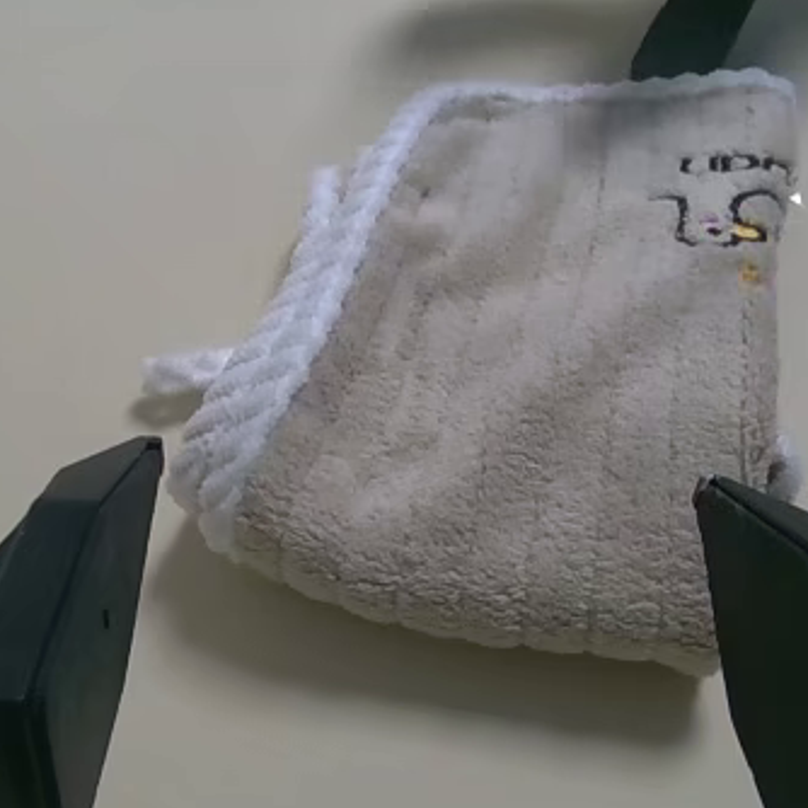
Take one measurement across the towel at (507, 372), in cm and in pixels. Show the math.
Physical span ≈ 16.2 cm
Opposite edges: (148, 372), (775, 372)
Apparent span = 775 - 148 = 627 px
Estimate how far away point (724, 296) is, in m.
0.229
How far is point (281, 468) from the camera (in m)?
0.213
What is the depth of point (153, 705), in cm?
21.7
